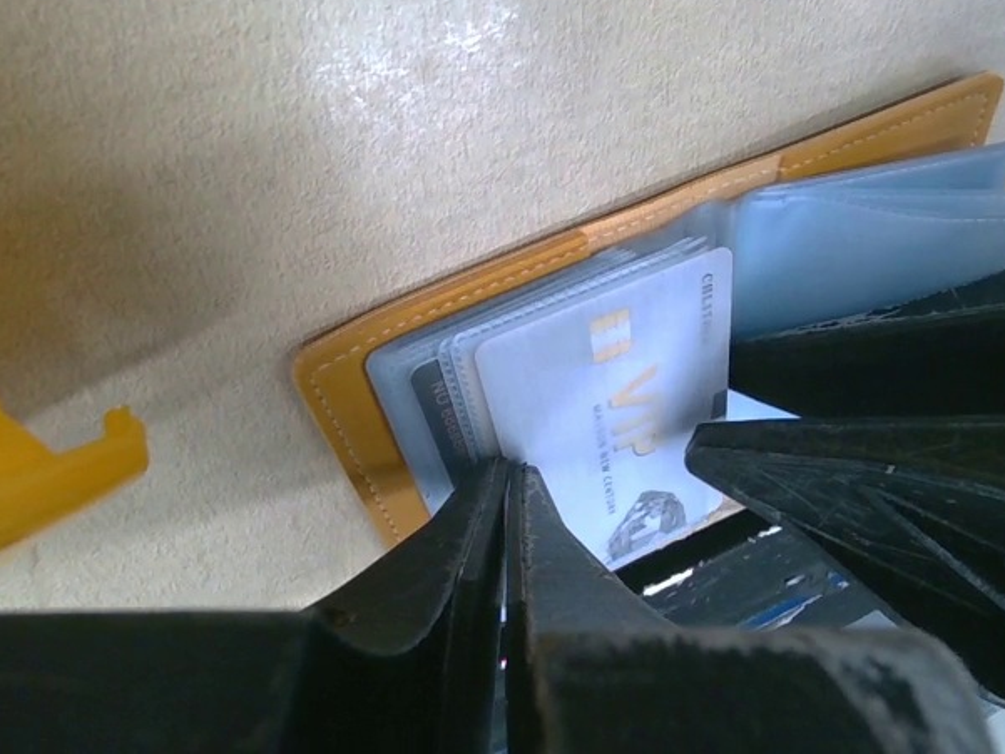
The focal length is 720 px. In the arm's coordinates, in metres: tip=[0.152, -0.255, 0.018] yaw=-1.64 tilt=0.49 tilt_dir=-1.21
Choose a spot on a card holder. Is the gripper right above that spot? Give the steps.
Card holder: pixel (935, 122)
Spot straight below the gripper: (483, 437)
Offset right in the picture ≈ 0.104 m
Offset up in the picture ≈ 0.057 m
Picture right, in the arm's axes = (cos(yaw), sin(yaw)) = (cos(-1.64), sin(-1.64)) = (-0.069, -0.998)
Picture up, in the arm's axes = (-sin(yaw), cos(yaw)) = (0.998, -0.069)
Move = offset right * picture right + offset up * picture up = 0.104 * (-0.069, -0.998) + 0.057 * (0.998, -0.069) = (0.050, -0.108) m
Target = tip + move = (0.152, -0.255) + (0.050, -0.108) = (0.202, -0.363) m
Length of the move = sqrt(0.050^2 + (-0.108)^2) = 0.119 m
Lined up (within 0.02 m)? 0.119 >= 0.02, so no
